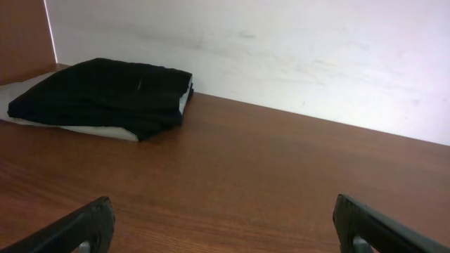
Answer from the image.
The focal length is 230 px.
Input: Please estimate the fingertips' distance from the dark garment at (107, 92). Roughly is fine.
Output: 41 centimetres
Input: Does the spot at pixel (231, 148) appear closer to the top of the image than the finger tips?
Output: yes
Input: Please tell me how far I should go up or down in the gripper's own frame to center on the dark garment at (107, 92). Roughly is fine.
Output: down by 6 centimetres
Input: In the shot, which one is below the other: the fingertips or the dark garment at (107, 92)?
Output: the fingertips
